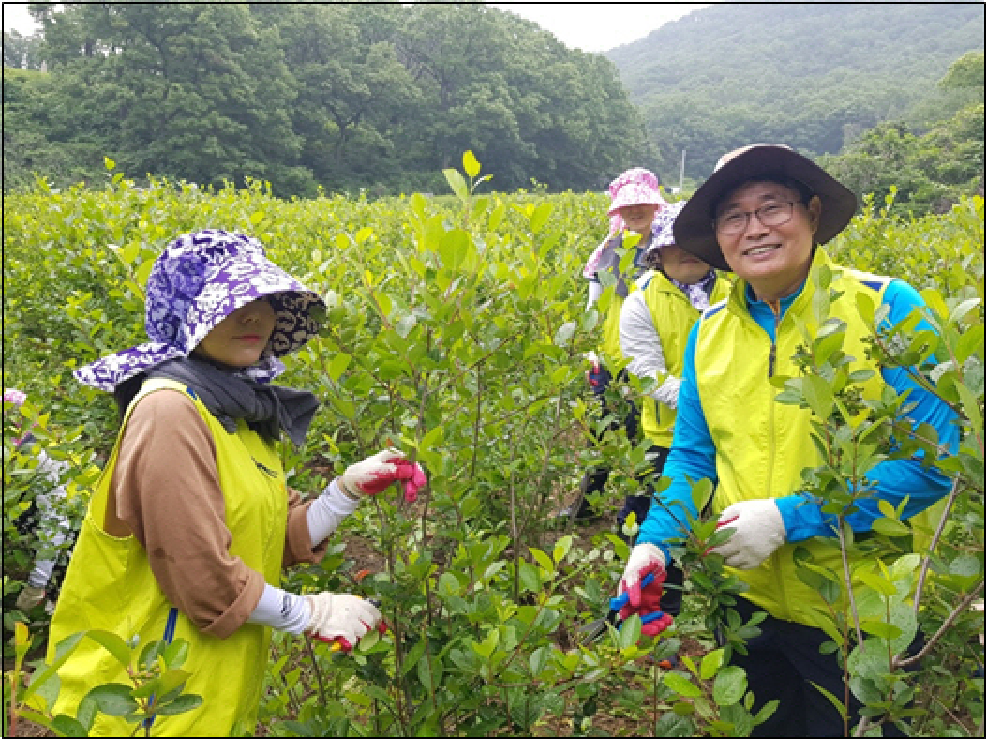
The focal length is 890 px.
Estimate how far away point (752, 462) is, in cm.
152.1
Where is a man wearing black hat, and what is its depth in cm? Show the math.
Position in the image: (767, 432)
Opposite edges: (767, 145), (778, 730)
Span in pixels = √((778 - 767)² + (730 - 145)²) = 585 px
Real span ≈ 101.4 cm
Depth = focal length · real span / span in pixels = 890 · 101.4 / 585 = 154.3 cm
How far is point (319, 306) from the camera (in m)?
1.502
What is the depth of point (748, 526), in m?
1.380
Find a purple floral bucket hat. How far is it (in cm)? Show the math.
Position in the image: (207, 302)
Opposite edges: (75, 370), (293, 278)
Span in pixels = √((293 - 75)² + (370 - 278)²) = 237 px
Real span ≈ 38.1 cm
Depth = focal length · real span / span in pixels = 890 · 38.1 / 237 = 143.1 cm
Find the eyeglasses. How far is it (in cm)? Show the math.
Position in the image: (761, 212)
Opposite edges: (715, 226), (793, 209)
Span in pixels = √((793 - 715)² + (226 - 209)²) = 80 px
Real span ≈ 14.2 cm
Depth = focal length · real span / span in pixels = 890 · 14.2 / 80 = 158.0 cm
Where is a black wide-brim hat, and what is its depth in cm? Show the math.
Position in the image: (758, 169)
Opposite edges: (675, 220), (840, 182)
Span in pixels = √((840 - 675)² + (220 - 182)²) = 169 px
Real span ≈ 30.0 cm
Depth = focal length · real span / span in pixels = 890 · 30.0 / 169 = 158.0 cm
